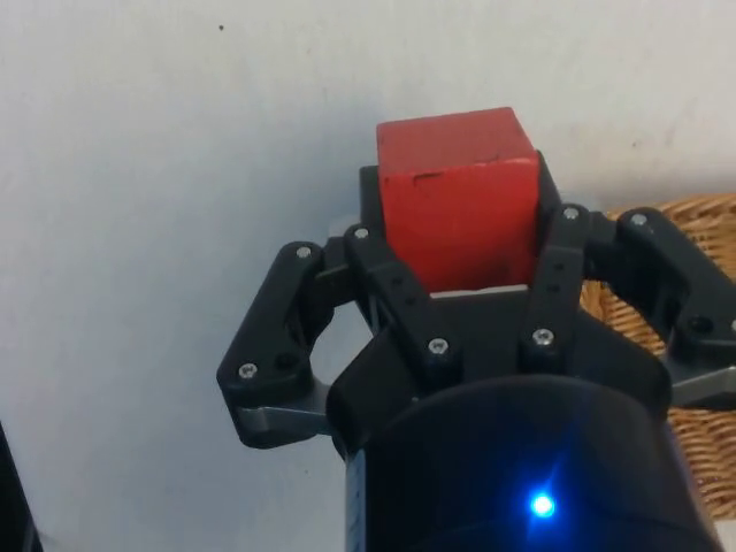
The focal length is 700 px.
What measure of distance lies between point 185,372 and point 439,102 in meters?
0.227

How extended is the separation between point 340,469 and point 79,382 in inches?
7.00

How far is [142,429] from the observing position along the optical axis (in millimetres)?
463

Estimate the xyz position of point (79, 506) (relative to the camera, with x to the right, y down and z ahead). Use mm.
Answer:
(-205, 154, 499)

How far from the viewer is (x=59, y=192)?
388mm

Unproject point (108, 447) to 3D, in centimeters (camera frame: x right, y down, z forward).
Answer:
(-17.5, 10.7, 47.2)

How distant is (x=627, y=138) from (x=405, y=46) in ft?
0.402

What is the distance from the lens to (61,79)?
35.9 cm

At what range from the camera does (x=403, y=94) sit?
0.354 meters

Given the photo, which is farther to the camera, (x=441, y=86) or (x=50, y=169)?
(x=50, y=169)

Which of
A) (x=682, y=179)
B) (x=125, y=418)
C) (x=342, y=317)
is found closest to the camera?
(x=682, y=179)

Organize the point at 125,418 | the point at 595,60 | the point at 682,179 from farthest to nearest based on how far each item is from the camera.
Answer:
the point at 125,418 > the point at 682,179 > the point at 595,60

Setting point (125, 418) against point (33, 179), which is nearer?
point (33, 179)

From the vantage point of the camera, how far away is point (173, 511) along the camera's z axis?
496mm

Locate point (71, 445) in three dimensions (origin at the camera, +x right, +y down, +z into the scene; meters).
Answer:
(-0.200, 0.105, 0.473)

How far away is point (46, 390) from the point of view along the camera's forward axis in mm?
452

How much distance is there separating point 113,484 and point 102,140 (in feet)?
0.803

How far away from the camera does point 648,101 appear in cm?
35.0

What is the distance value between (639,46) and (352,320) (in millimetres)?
209

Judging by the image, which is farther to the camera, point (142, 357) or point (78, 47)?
point (142, 357)

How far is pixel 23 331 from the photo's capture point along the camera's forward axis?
1.417 ft

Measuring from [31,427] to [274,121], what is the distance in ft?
0.887

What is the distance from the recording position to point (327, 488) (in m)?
0.480
